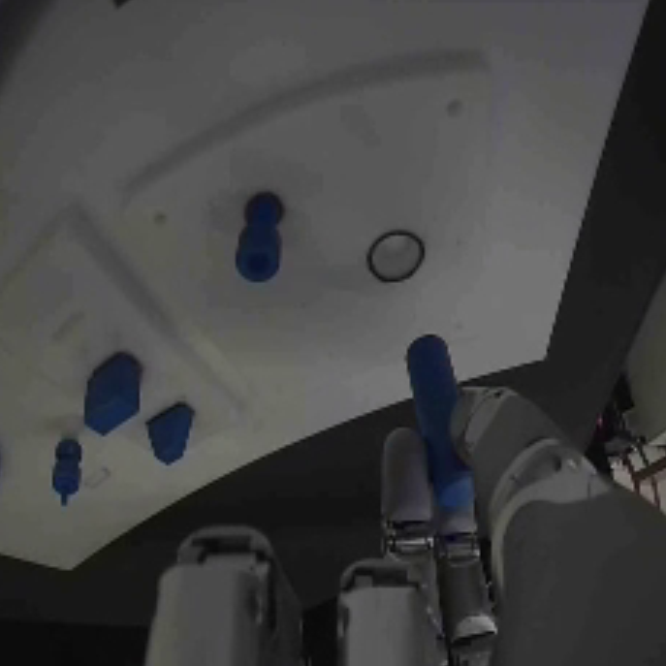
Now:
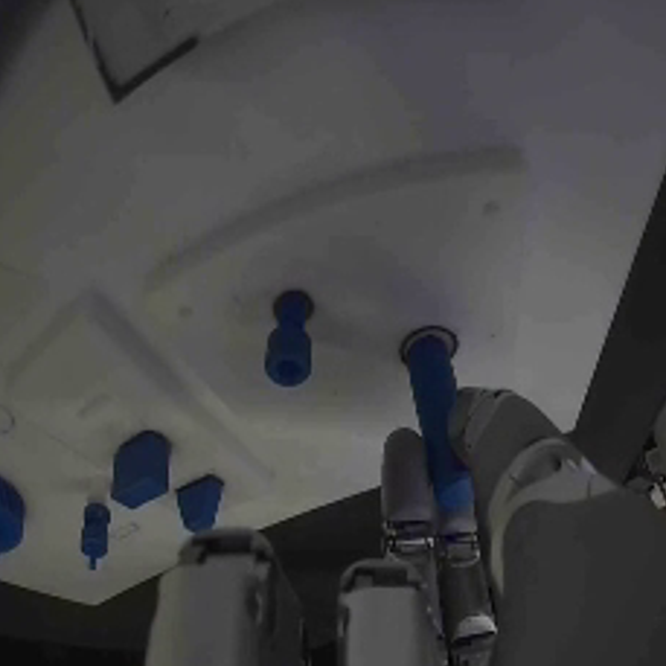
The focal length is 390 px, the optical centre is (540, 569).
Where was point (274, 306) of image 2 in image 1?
[246, 210]
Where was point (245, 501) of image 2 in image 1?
[216, 433]
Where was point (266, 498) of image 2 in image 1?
[237, 430]
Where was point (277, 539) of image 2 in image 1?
[249, 481]
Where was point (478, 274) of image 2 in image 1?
[444, 179]
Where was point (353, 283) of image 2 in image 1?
[323, 185]
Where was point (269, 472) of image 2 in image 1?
[239, 400]
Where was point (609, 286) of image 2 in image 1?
[574, 197]
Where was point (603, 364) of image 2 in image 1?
[572, 284]
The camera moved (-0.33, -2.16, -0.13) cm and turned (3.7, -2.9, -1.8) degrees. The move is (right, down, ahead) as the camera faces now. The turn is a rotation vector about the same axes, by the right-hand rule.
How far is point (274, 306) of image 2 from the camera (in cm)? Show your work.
Match in image 1: (246, 210)
Lens distortion: too large to triangulate
Estimated depth: about 8.9 cm
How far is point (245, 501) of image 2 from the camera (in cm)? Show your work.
Match in image 1: (216, 433)
Lens distortion: too large to triangulate
Estimated depth: about 16.7 cm
